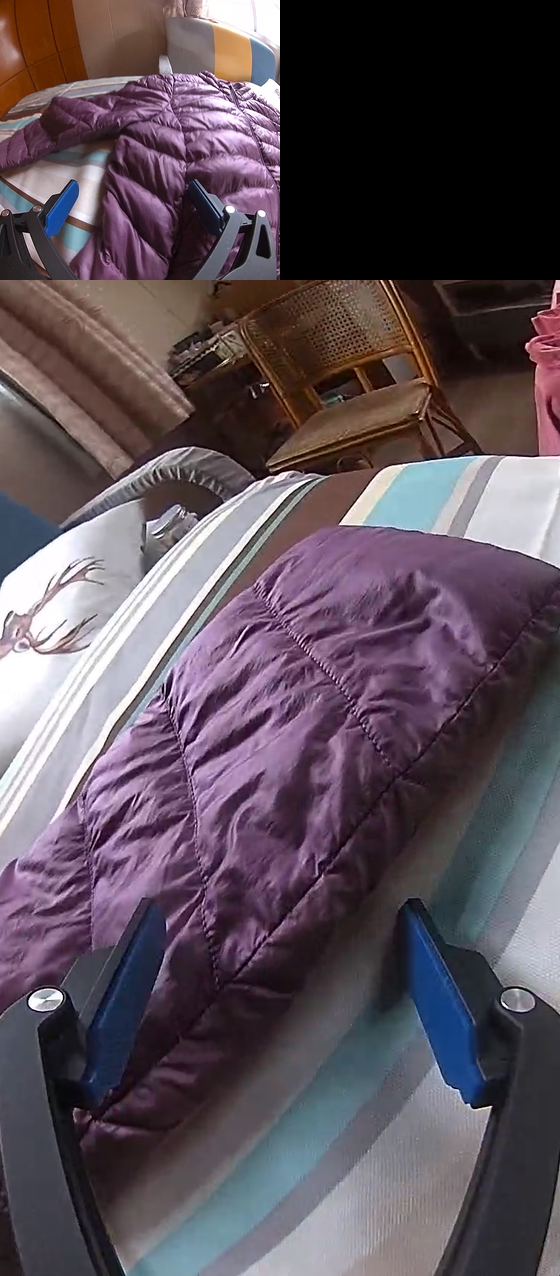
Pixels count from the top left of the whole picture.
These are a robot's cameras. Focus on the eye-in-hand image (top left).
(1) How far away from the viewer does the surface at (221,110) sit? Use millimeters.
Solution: 192 mm.
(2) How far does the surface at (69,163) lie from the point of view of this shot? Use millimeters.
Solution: I'd say 161 mm.
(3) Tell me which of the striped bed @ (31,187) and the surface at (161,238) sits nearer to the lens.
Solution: Going with the surface at (161,238).
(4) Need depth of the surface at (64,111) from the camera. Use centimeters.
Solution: That's 19 cm.
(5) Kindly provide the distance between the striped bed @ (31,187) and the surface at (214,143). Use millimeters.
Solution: Around 250 mm.
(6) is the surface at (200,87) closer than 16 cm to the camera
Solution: no
